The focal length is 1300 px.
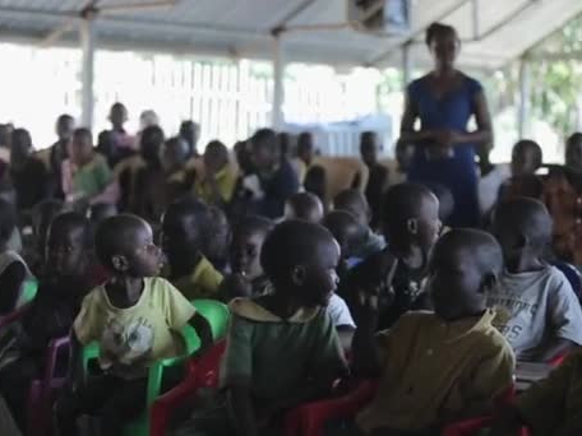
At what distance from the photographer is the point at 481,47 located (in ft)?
50.6

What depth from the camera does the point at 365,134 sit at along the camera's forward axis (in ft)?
35.0

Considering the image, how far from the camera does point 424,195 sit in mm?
4357

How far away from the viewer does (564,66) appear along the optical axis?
53.4 ft

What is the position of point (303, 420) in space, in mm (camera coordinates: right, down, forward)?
(33, 553, 3545)

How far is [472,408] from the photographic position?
328cm

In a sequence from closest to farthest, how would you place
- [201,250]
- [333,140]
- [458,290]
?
[458,290]
[201,250]
[333,140]

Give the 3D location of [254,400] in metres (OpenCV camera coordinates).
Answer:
(-0.10, 0.52, 3.68)

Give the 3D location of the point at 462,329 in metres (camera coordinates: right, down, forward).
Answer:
(0.44, 0.29, 3.35)

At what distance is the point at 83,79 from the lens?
40.3 feet

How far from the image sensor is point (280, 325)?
146 inches

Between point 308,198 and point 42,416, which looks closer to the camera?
point 42,416

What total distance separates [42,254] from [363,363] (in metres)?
2.64

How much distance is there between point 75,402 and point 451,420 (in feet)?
4.88

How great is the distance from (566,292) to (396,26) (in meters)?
9.13

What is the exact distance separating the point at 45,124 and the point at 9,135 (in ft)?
14.1

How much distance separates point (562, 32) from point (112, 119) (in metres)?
6.44

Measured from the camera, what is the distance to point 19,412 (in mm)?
4690

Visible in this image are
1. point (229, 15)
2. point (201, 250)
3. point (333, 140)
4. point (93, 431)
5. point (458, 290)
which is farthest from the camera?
point (333, 140)

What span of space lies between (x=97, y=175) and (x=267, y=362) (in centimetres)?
632

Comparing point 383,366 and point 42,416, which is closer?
point 383,366

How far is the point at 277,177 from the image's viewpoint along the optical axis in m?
8.74
